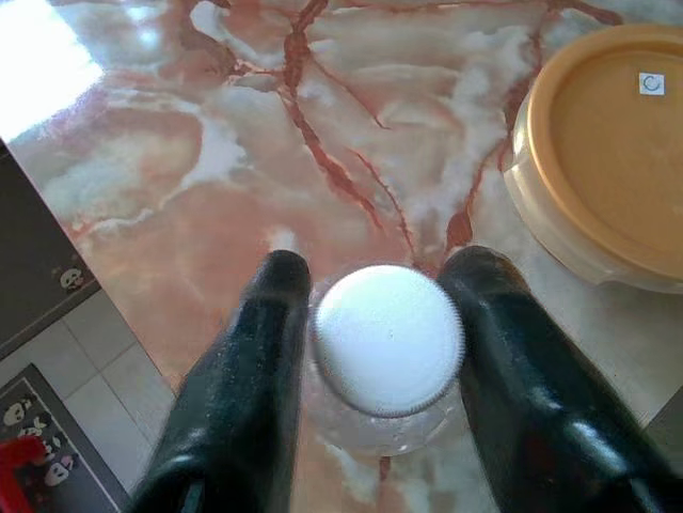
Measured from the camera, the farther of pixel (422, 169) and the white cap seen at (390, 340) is pixel (422, 169).
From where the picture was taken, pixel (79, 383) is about 91 centimetres away.
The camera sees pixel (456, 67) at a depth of 27 centimetres.
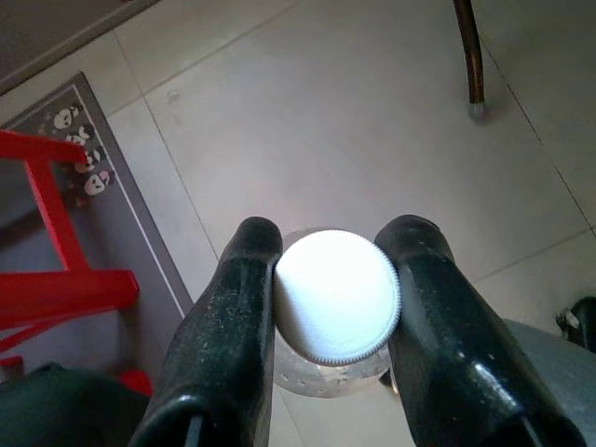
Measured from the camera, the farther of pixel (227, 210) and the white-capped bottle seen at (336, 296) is pixel (227, 210).
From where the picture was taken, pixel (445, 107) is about 62 centimetres away.
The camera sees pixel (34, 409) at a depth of 29 centimetres.
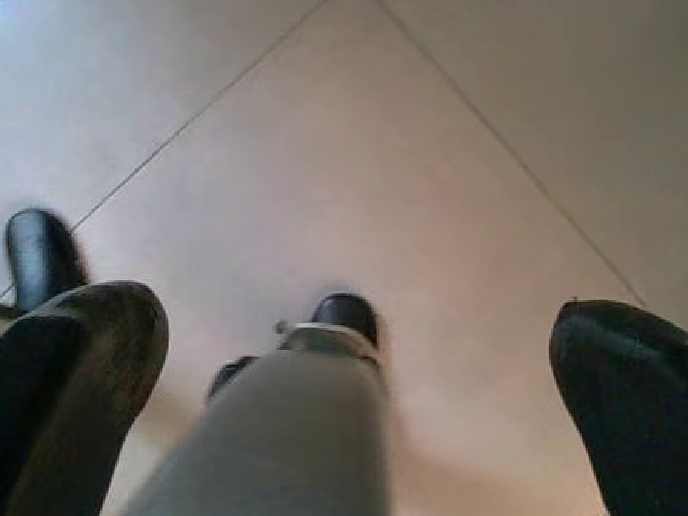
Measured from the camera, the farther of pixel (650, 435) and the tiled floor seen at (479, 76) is the tiled floor seen at (479, 76).
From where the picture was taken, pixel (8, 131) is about 61 centimetres away.
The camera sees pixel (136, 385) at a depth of 9 centimetres.
